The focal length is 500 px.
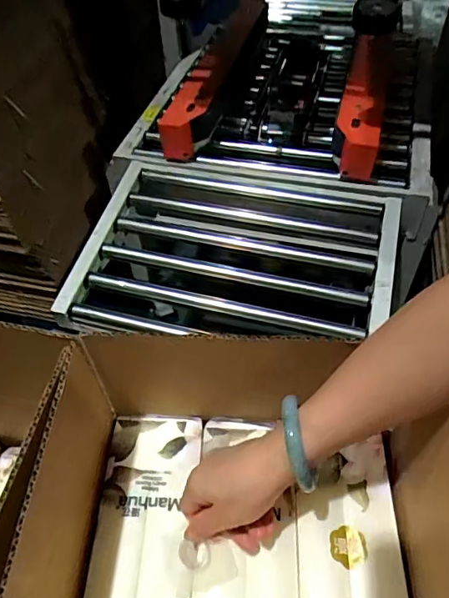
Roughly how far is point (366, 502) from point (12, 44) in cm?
122.6

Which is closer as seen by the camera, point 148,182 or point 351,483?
point 351,483

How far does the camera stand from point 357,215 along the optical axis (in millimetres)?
1017

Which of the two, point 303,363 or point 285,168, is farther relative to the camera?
point 285,168

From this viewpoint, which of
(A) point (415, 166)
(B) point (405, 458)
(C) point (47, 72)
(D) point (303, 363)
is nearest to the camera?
(B) point (405, 458)

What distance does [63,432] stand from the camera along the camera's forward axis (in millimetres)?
409

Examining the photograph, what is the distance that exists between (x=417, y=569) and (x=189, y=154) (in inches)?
36.20

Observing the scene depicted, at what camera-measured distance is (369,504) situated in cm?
44.0

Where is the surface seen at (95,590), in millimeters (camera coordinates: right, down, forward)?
(-108, 244, 413)

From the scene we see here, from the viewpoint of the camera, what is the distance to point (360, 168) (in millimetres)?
1016

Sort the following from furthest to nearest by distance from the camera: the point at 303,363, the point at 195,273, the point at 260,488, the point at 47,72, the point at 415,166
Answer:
the point at 47,72 > the point at 415,166 > the point at 195,273 > the point at 303,363 > the point at 260,488

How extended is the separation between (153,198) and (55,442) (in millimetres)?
741

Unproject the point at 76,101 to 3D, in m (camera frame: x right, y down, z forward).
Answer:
(-0.384, -0.513, 1.321)

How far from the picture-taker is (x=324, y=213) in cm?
103.0

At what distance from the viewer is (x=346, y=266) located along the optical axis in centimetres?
94.4

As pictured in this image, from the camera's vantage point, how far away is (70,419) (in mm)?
412

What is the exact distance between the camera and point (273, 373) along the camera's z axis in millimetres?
487

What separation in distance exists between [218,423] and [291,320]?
42.4 centimetres

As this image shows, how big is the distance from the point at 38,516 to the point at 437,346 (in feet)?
1.06

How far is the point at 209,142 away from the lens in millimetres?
1104

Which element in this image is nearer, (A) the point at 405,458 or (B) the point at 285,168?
(A) the point at 405,458

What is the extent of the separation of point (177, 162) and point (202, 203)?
0.14 meters

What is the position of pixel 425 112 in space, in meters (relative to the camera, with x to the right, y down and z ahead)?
(0.483, -0.449, 1.221)
